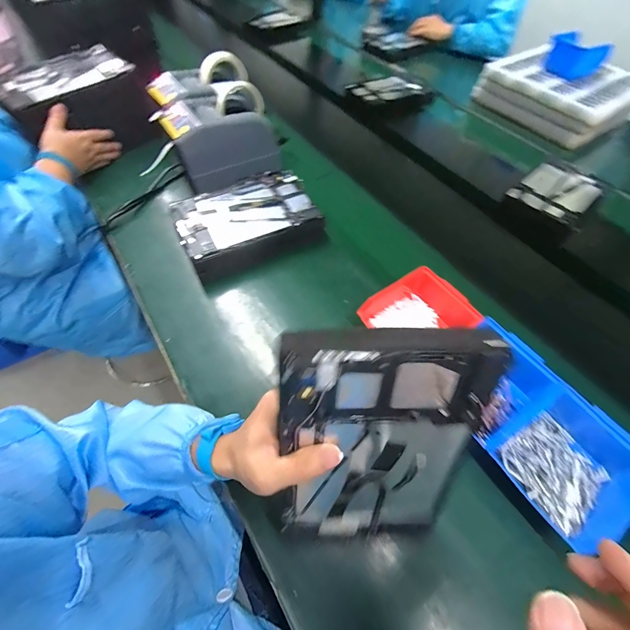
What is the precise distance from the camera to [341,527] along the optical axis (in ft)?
0.97

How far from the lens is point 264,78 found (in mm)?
1410

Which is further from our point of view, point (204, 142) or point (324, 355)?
point (204, 142)

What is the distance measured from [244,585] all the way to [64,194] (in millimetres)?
699

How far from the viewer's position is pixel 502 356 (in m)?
0.20

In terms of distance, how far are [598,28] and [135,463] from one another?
2418mm

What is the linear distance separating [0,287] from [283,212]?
57.1 centimetres

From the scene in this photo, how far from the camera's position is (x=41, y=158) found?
1.891 feet

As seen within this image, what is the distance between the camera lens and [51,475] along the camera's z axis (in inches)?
10.83

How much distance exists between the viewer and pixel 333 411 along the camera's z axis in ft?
0.70

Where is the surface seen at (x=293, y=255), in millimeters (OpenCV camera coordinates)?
(-40, -110, 570)

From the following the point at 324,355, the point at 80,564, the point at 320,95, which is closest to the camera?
the point at 324,355

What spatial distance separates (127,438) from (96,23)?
134.7cm

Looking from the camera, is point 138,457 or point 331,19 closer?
point 138,457

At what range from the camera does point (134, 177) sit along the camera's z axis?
67.2cm

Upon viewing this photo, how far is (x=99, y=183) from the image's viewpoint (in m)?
0.70

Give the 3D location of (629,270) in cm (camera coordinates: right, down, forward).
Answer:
(116.6, -16.6, 114.5)

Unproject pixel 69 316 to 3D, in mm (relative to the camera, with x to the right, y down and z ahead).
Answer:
(-551, 3, 693)

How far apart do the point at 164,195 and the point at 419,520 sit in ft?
2.33

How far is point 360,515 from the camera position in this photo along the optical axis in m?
0.29

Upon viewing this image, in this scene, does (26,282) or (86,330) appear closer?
(26,282)

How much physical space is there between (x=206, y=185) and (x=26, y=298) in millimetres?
438

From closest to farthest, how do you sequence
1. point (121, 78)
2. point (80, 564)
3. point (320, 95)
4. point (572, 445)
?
point (80, 564) → point (572, 445) → point (121, 78) → point (320, 95)
